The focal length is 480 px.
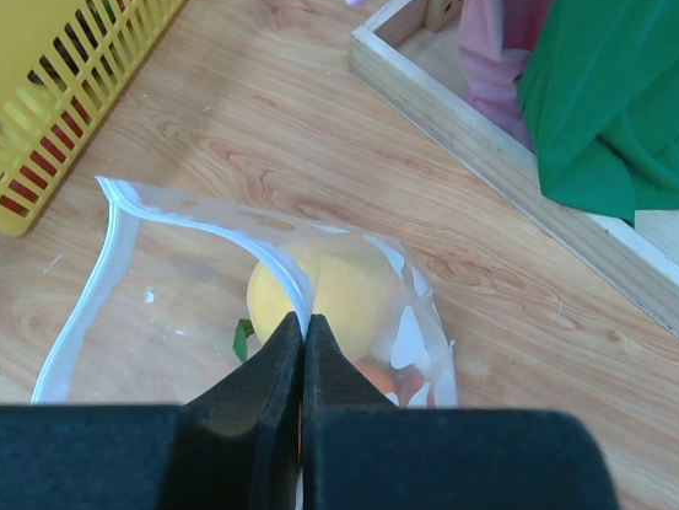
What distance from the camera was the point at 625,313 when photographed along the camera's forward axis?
15.70 inches

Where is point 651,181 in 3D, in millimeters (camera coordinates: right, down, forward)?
(264, -62, 408)

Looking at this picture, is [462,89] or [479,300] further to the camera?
[462,89]

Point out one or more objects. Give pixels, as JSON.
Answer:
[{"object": "yellow fruit", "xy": [337, 293]}]

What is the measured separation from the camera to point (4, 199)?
14.63 inches

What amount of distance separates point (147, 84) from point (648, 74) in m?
0.430

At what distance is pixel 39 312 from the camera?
0.391 metres

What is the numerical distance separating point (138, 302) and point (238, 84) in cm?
23.5

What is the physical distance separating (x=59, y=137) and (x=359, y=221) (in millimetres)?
271

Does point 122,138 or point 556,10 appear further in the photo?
point 122,138

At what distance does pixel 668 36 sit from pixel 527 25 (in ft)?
0.281

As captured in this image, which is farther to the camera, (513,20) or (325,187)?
(325,187)

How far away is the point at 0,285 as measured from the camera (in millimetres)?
398

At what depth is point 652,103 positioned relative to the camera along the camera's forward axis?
1.237ft

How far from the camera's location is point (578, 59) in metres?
0.252

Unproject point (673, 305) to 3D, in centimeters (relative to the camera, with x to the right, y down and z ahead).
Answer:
(25.7, 3.9, 37.0)

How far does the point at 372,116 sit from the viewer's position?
1.520 ft

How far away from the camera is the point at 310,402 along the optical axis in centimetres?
8.1
